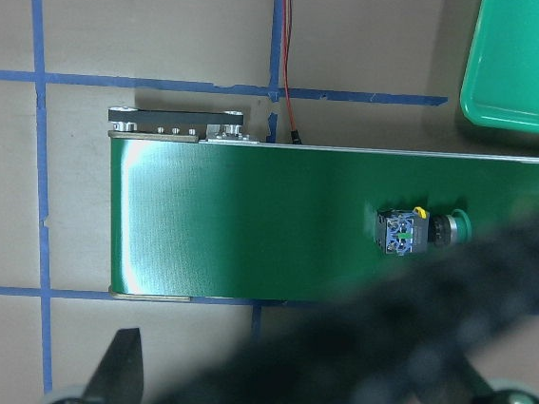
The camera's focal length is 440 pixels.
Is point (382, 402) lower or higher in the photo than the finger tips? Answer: Point (382, 402) is lower in the photo.
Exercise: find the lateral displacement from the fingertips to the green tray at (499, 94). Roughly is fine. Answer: Maybe 11 inches right.
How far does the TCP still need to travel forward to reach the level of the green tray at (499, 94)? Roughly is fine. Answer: Around 13 inches forward.
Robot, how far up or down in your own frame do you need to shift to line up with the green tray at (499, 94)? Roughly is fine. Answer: Should be 4 inches up.
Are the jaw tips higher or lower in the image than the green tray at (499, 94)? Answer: The jaw tips are lower in the image.
